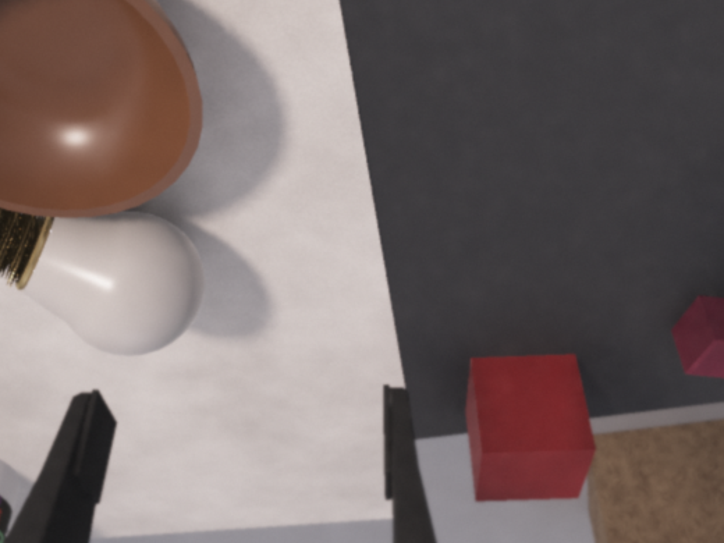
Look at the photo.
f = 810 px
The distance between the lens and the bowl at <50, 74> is 8.2 inches.
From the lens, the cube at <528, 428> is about 11.7 inches away.
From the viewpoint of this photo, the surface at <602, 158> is 9.4 inches away.
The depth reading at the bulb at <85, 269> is 8.8 inches.
